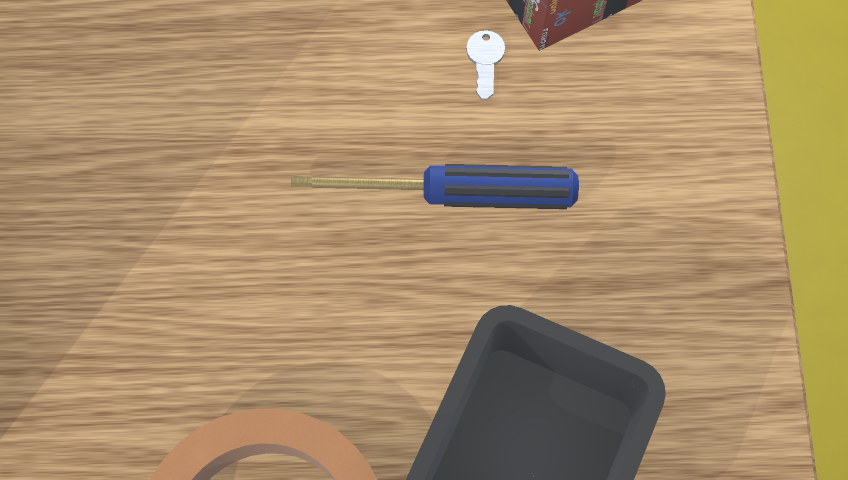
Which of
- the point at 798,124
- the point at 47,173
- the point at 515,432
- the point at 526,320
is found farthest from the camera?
the point at 798,124

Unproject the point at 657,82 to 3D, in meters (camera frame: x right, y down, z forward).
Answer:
(0.116, -0.079, 0.603)

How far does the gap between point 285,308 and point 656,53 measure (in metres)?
0.225

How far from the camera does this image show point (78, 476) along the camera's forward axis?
1.760ft

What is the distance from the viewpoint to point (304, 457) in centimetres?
53.0

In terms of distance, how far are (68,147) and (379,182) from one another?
15.5 cm

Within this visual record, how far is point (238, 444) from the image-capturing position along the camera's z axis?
0.517 metres

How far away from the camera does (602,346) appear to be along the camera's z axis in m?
0.503

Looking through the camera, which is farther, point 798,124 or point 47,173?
point 798,124

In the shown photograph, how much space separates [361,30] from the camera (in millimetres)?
613

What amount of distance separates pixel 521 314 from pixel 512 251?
0.070 meters

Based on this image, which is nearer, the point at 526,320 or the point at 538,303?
the point at 526,320

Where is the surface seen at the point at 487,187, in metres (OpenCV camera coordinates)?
(0.030, -0.024, 0.563)

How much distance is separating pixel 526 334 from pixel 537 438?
2.11 inches

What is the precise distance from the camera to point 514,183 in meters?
0.564

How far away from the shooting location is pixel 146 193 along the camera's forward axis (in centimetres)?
58.3

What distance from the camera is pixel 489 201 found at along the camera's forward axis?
1.862ft
